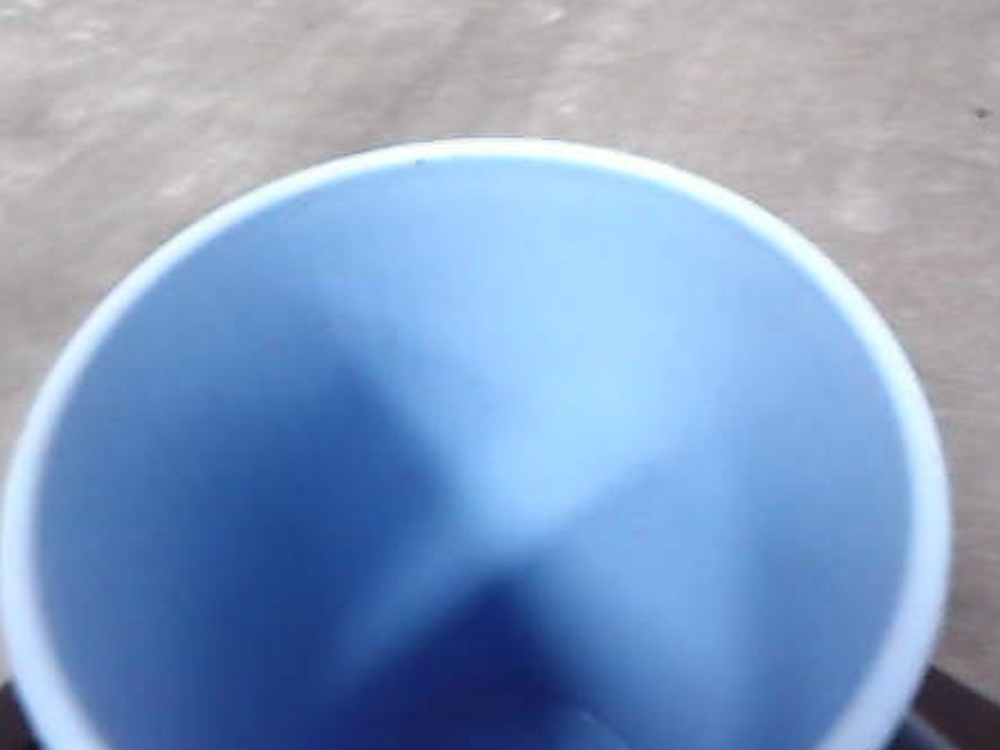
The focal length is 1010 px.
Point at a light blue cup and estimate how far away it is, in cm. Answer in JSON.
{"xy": [477, 504], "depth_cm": 13.7}
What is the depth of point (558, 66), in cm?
33.0
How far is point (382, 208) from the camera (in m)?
0.106
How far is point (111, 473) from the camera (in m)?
0.092
